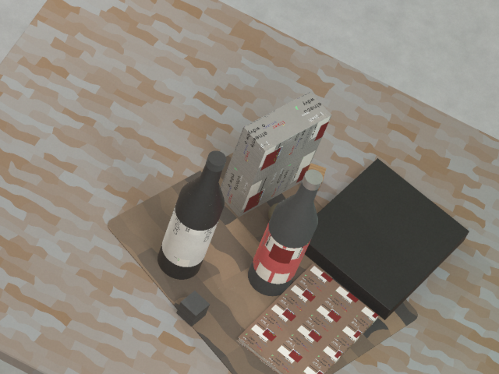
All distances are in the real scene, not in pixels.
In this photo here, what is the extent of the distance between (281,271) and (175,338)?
0.211 m

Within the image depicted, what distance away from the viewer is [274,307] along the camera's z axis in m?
3.209

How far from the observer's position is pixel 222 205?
308.1cm

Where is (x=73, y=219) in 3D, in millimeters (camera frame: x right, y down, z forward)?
(-302, 56, 3235)

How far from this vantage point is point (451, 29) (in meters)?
4.730

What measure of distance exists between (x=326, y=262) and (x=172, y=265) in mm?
279

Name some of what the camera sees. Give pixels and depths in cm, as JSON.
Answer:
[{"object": "box", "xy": [274, 153], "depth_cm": 319.8}]

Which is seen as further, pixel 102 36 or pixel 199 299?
pixel 102 36

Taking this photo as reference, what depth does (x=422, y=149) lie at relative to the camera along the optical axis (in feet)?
11.523

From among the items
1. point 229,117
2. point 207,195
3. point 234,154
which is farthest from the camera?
point 229,117

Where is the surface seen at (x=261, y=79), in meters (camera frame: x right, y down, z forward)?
(0.023, -0.201, 3.519)

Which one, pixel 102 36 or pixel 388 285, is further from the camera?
pixel 102 36

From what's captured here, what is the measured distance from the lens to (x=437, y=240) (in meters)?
3.348

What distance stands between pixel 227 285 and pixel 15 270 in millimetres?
364

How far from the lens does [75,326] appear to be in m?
3.111

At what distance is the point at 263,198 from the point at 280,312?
22.9cm

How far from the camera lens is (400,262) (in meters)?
3.299

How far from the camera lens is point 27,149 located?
3.298 meters
